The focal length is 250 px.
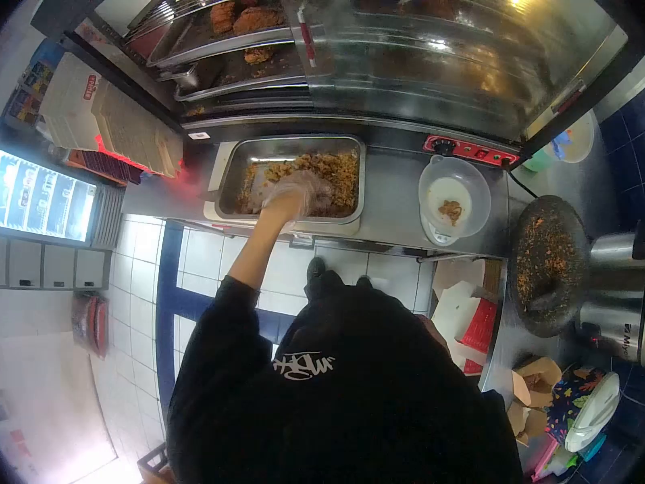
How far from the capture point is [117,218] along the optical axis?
1.51 meters

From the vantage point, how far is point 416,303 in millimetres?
1288

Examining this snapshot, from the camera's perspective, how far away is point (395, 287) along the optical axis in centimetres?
131.9

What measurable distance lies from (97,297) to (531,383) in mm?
2819

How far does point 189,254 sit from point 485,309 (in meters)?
1.68

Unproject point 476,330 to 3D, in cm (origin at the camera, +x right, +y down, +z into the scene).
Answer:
(54.2, 31.3, 71.5)

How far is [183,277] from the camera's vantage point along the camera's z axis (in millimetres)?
1470

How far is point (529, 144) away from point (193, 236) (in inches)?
68.78

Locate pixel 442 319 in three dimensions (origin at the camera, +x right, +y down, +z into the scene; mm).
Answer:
(474, 306, 865)

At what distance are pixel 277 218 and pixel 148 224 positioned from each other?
1.66 metres

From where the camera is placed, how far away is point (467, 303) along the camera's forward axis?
2.823 feet

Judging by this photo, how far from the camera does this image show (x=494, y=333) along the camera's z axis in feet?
1.59

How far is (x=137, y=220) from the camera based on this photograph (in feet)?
4.90

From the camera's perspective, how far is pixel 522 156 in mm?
398

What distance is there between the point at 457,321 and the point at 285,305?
1.03 metres

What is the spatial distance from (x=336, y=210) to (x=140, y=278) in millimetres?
1815

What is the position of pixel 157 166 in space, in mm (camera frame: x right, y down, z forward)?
(-390, -179, 474)

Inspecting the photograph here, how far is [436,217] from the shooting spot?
49.7 cm
